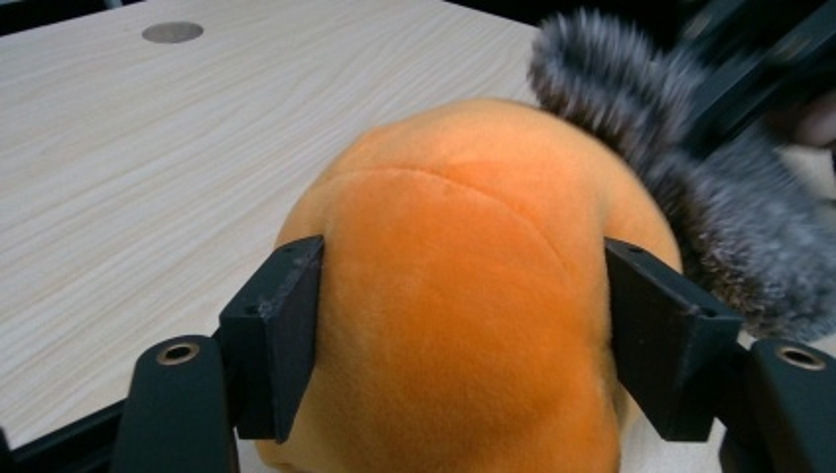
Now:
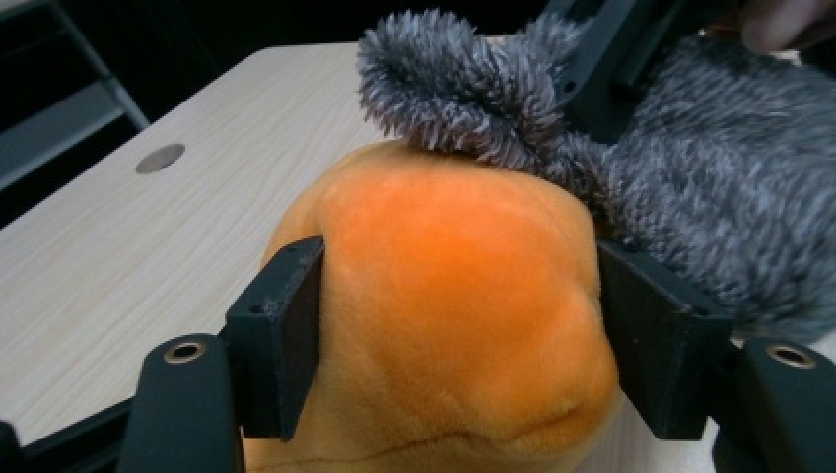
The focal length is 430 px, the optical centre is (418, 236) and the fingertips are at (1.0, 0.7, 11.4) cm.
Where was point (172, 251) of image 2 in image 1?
[180, 126]
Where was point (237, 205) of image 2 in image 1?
[262, 102]
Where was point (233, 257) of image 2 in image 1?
[253, 150]
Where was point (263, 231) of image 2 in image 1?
[289, 134]
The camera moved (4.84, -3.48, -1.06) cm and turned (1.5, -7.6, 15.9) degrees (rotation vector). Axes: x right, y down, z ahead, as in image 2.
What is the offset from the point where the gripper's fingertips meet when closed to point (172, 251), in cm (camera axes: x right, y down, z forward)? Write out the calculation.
In image 1: (180, 126)
Lens distortion: small
Corrected for the turn = (180, 126) rotated by (-1.5, 7.6, -15.9) degrees = (232, 201)
Shift in x = 232 − 172 = 60 px
Pixels from centre = 232 − 418 = -186 px
Depth = (focal length × move right − pixels from centre × move ahead) / shift = (430 × 4.84 − (-186) × (-1.06)) / 60 = (2081.2 − 197.16) / 60 = 1884.04 / 60 = 31.4 cm
Right of the camera ≈ -18.2 cm
Down from the camera ≈ 1.1 cm
Offset = (right, down, depth) − fingertips = (-18.2, 1.1, 31.4) − (1.0, 0.7, 11.4) = (-19.2, 0.4, 20.0) cm
Is that point where the fingertips would close? no
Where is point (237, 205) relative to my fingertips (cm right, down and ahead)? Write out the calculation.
In image 1: (262, 102)
Lens distortion: small
Corrected for the turn = (262, 102) rotated by (-1.5, 7.6, -15.9) degrees = (297, 157)
Shift in x = 297 − 237 = 60 px
Pixels from centre = 297 − 418 = -121 px
Depth = (focal length × move right − pixels from centre × move ahead) / shift = (430 × 4.84 − (-121) × (-1.06)) / 60 = (2081.2 − 128.26) / 60 = 1952.94 / 60 = 32.5 cm
Right of the camera = (x − centre x) × depth / focal length = (237 − 418) × 32.5 / 430 = -13.7 cm
Down from the camera = (y − centre y) × depth / focal length = (205 − 236) × 32.5 / 430 = -2.3 cm
Offset = (right, down, depth) − fingertips = (-13.7, -2.3, 32.5) − (1.0, 0.7, 11.4) = (-14.7, -3.0, 21.1) cm
Is that point where the fingertips would close? no
